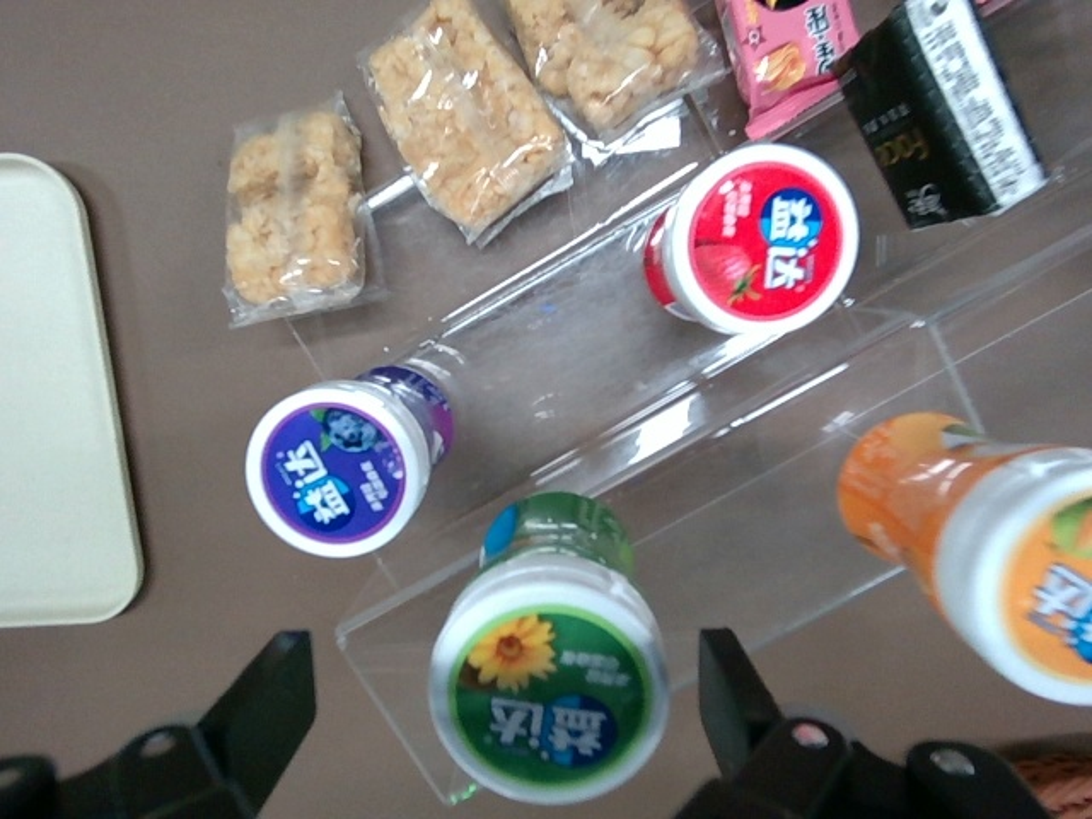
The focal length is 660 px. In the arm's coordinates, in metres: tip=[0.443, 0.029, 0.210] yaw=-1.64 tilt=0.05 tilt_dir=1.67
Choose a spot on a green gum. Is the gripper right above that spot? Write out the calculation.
Green gum: pixel (550, 674)
Going straight down, the gripper lands at: (512, 636)
Gap right in the image ≈ 0.009 m
Gap up in the image ≈ -0.004 m
Image right, in the arm's axes = (cos(yaw), sin(yaw)) = (cos(-1.64), sin(-1.64)) = (-0.069, -0.998)
Image up, in the arm's axes = (-sin(yaw), cos(yaw)) = (0.998, -0.069)
Move = gap right · image right + gap up · image up = 0.009 · (-0.069, -0.998) + (-0.004) · (0.998, -0.069) = (-0.005, -0.009) m
Target = tip + move = (0.443, 0.029) + (-0.005, -0.009) = (0.438, 0.020) m
Length of the move = √((-0.005)² + (-0.009)²) = 0.010 m
Lined up (within 0.02 m)? 0.010 < 0.02, so yes
